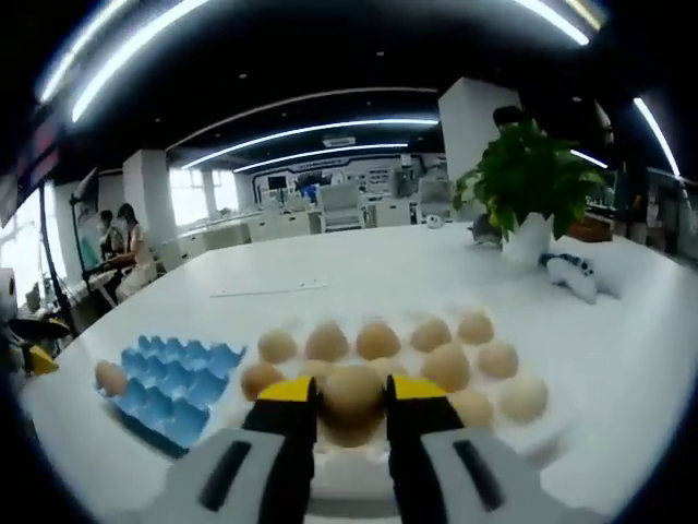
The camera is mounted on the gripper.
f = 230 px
is the potted plant @ (531, 180) more distant from the lens than the smooth tan egg @ (351, 393)
A) No
B) Yes
=> B
How far does pixel (537, 201) lie from the point of view of this shot?
A) 60.5 cm
B) 33.4 cm
=> B
Pixel (175, 212) nearer to the lens than pixel (465, 294)?
A) No
B) Yes
=> A
Work out how far pixel (182, 396) is from the camera's viewpoint.
A) 23.6 cm
B) 14.9 cm
C) 37.3 cm
D) 59.1 cm
=> B
the depth at pixel (304, 209)?
A) 464.2 cm
B) 823.3 cm
C) 1459.9 cm
D) 261.8 cm
=> D
What distance is pixel (510, 171) from the camera at?
A) 64.3 cm
B) 34.7 cm
=> B
